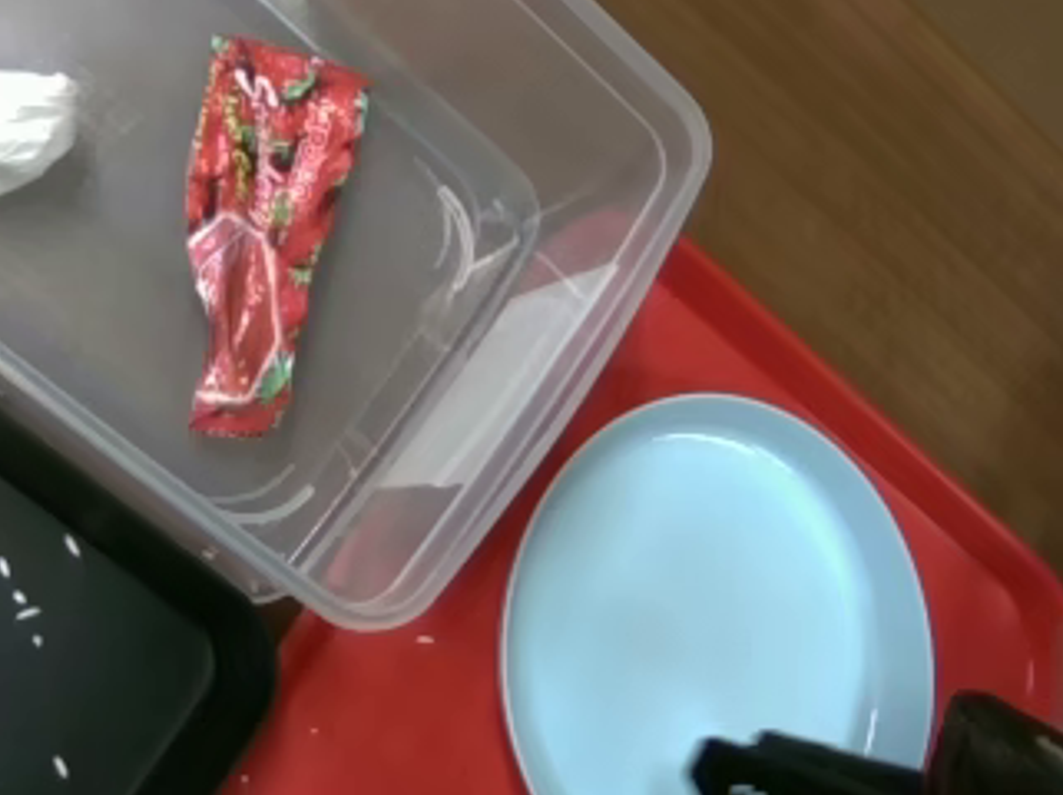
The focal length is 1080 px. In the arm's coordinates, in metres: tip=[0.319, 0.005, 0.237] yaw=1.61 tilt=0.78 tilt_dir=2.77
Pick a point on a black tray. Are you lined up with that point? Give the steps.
Black tray: at (137, 697)
Where the gripper would land, going straight down: (99, 663)
Gap right in the picture ≈ 0.012 m
Gap up in the picture ≈ -0.009 m
Picture right, in the arm's axes = (cos(yaw), sin(yaw)) = (cos(1.61), sin(1.61)) = (-0.039, 0.999)
Picture up, in the arm's axes = (-sin(yaw), cos(yaw)) = (-0.999, -0.039)
Move = gap right × picture right + gap up × picture up = 0.012 × (-0.039, 0.999) + (-0.009) × (-0.999, -0.039) = (0.009, 0.012) m
Goal = tip + move = (0.319, 0.005) + (0.009, 0.012) = (0.328, 0.017) m
Length of the move = √(0.009² + 0.012²) = 0.015 m
Lined up (within 0.02 m)? 0.015 < 0.02, so yes
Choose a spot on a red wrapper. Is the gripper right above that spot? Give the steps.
Red wrapper: at (286, 104)
Where the gripper would land, going straight down: (99, 663)
Gap right in the picture ≈ 0.045 m
Gap up in the picture ≈ 0.182 m
Picture right, in the arm's axes = (cos(yaw), sin(yaw)) = (cos(1.61), sin(1.61)) = (-0.039, 0.999)
Picture up, in the arm's axes = (-sin(yaw), cos(yaw)) = (-0.999, -0.039)
Move = gap right × picture right + gap up × picture up = 0.045 × (-0.039, 0.999) + 0.182 × (-0.999, -0.039) = (-0.184, 0.038) m
Goal = tip + move = (0.319, 0.005) + (-0.184, 0.038) = (0.135, 0.043) m
Length of the move = √((-0.184)² + 0.038²) = 0.188 m
Lined up (within 0.02 m)? 0.188 ≥ 0.02, so no
